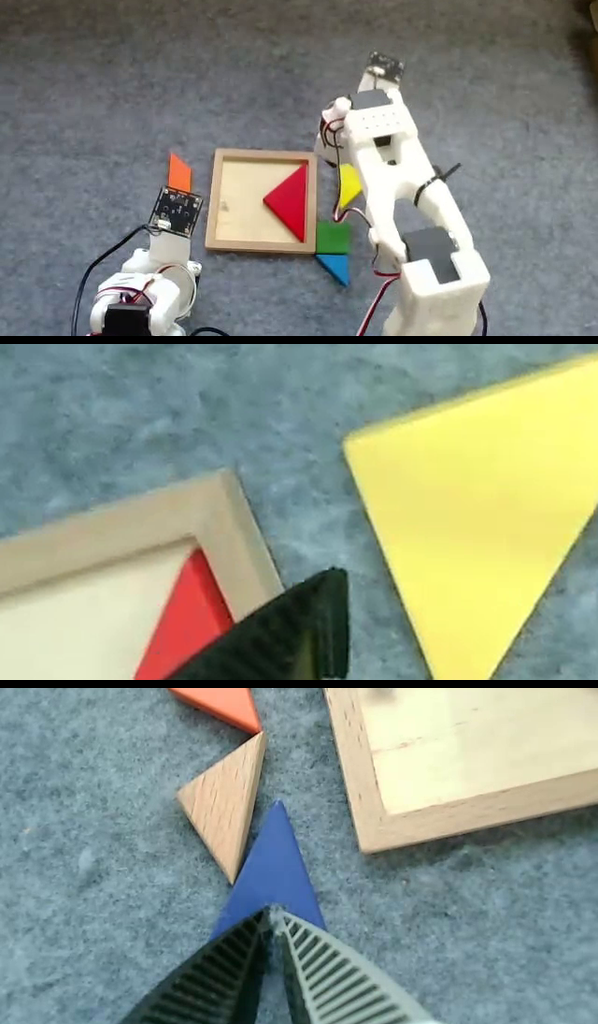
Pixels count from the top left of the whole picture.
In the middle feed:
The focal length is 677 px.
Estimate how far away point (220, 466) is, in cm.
14.5
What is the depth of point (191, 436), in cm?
14.3
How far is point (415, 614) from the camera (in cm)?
14.2
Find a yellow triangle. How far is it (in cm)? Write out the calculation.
Position in the image: (514, 491)
Edge pixels: (403, 416), (584, 529)
Size in the image = √((584 − 403)² + (529 − 416)²) = 213 px
Physical size ≈ 4.2 cm
Depth = focal length × physical size ÷ size in the image = 677 × 4.2 ÷ 213 = 13.3 cm
